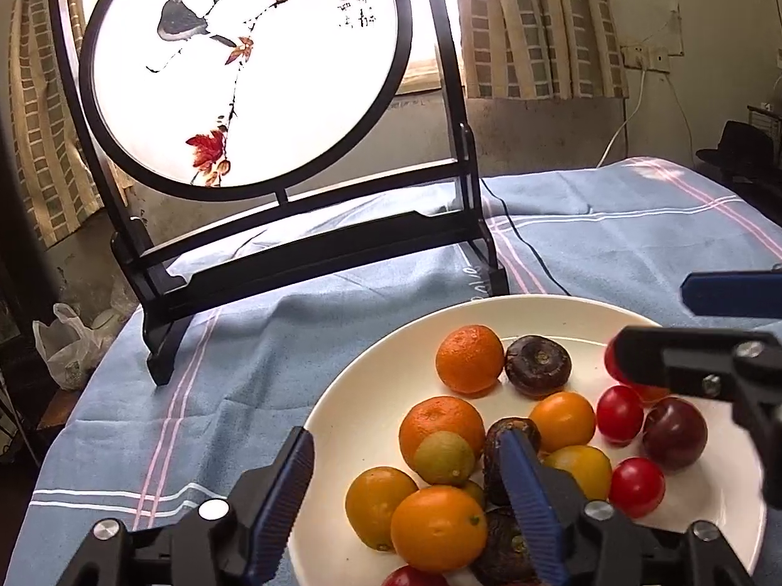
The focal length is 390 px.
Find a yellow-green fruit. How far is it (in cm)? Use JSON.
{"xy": [444, 457], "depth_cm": 16.8}
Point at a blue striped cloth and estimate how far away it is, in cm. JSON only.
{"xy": [619, 233], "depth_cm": 38.3}
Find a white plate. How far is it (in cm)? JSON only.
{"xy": [353, 423], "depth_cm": 22.6}
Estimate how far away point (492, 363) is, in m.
0.23
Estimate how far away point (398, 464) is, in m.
0.21
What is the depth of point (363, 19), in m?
0.24
